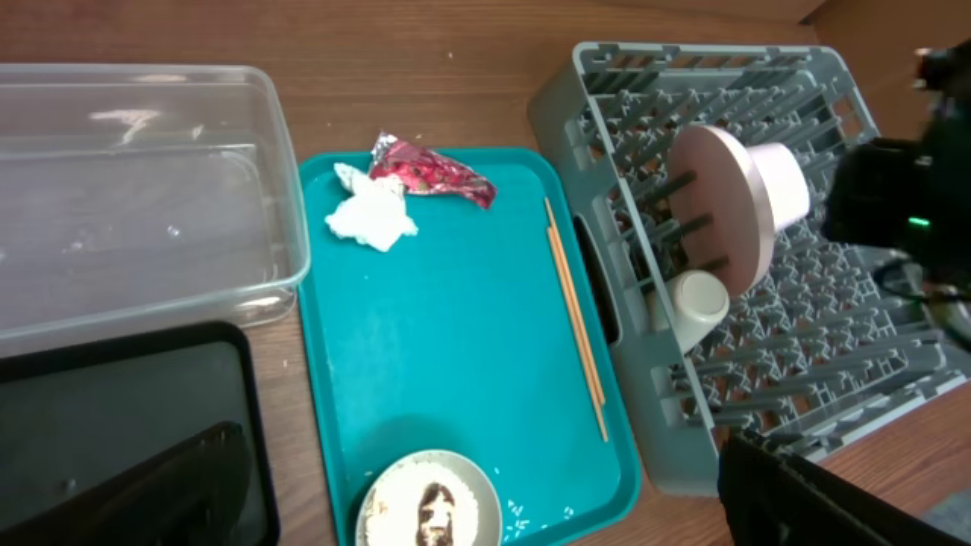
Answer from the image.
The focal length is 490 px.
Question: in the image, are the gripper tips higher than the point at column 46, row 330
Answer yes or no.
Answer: No.

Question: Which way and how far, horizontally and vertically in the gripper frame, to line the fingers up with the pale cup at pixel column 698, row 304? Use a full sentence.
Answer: The in-plane displacement from the gripper axis to the pale cup at pixel column 698, row 304 amounts to 0.205 m to the right and 0.163 m down.

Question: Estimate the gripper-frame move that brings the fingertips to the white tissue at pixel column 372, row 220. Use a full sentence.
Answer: The TCP reaches the white tissue at pixel column 372, row 220 after a tool-frame translation of 0.109 m to the left, 0.089 m down and 0.373 m forward.

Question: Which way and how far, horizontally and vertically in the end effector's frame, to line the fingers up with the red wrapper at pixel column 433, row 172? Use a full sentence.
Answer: Aligning the claw with the red wrapper at pixel column 433, row 172 in the tool frame takes 0.056 m to the left and 0.058 m down.

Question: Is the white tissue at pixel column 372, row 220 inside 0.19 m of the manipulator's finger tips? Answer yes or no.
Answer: No.

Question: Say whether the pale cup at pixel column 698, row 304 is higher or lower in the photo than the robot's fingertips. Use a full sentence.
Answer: The pale cup at pixel column 698, row 304 is higher in the photo.

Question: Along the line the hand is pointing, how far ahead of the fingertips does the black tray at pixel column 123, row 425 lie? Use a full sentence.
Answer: Along the tool axis, the black tray at pixel column 123, row 425 sits beyond the tool tip by 0.216 m.

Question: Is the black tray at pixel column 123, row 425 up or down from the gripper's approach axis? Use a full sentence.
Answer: To aim directly at the black tray at pixel column 123, row 425, the end effector must shift, in its own frame, down.

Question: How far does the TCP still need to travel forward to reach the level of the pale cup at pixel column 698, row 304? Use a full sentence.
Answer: The forward distance from the fingertips along the gripper's axis to the pale cup at pixel column 698, row 304 is 0.345 m.

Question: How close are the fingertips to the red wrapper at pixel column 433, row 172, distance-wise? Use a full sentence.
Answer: From the fingertips, the distance to the red wrapper at pixel column 433, row 172 comes to 0.443 m.

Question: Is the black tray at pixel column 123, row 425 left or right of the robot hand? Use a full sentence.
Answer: Measured against the claw, the black tray at pixel column 123, row 425 lies left.

